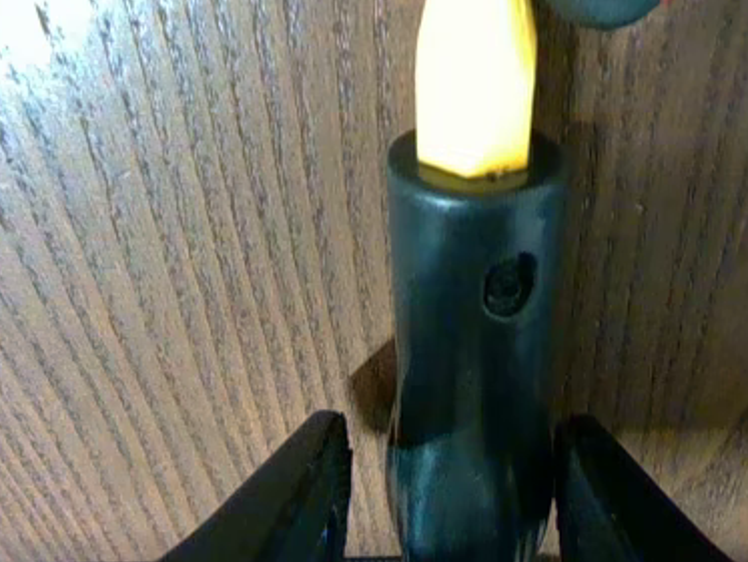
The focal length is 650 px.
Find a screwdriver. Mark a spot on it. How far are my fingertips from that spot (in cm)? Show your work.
Where the fingertips would meet: at (450, 449), depth ≈ 9.5 cm
Screwdriver: at (476, 169), depth ≈ 6.2 cm
Forward = object depth - fingertip depth = 6.2 - 9.5 = -3.3 cm
Right of the fingertips ≈ 0.3 cm
Down from the fingertips ≈ -3.8 cm
Total distance = √(forward² + right² + down²) = √((-3.3)² + 0.3² + (-3.8)²) = 5.0 cm
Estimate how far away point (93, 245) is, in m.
0.082
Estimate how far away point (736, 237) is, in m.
0.081
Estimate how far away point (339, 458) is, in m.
0.090
